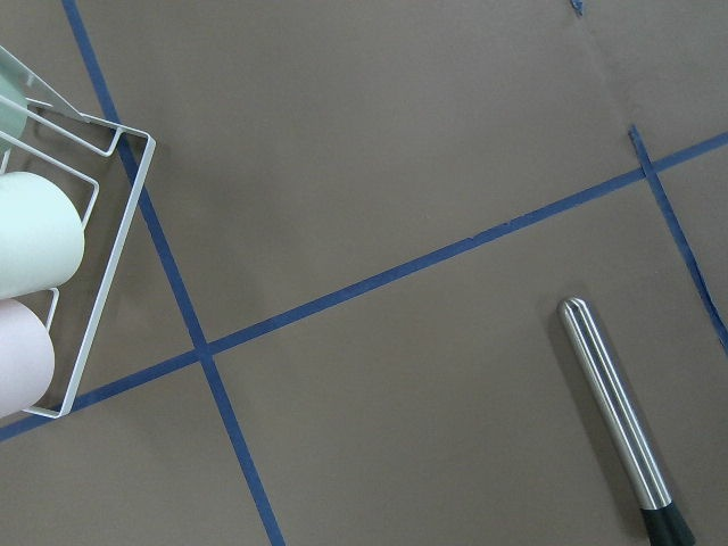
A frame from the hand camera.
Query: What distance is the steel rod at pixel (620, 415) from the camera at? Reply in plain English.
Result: In camera coordinates, the steel rod at pixel (620, 415) has a depth of 41.8 cm.
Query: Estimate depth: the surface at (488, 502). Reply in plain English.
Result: The surface at (488, 502) is at a depth of 41.9 cm.
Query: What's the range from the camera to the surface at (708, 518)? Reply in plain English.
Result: From where the picture was taken, the surface at (708, 518) is about 42.8 cm away.
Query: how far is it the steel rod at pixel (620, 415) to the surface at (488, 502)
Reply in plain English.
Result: The distance from the steel rod at pixel (620, 415) to the surface at (488, 502) is 12.5 cm.
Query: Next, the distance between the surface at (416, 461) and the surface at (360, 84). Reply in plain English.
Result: The 3D distance between the surface at (416, 461) and the surface at (360, 84) comes to 31.0 cm.
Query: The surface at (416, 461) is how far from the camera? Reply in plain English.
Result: The surface at (416, 461) is at a depth of 41.9 cm.
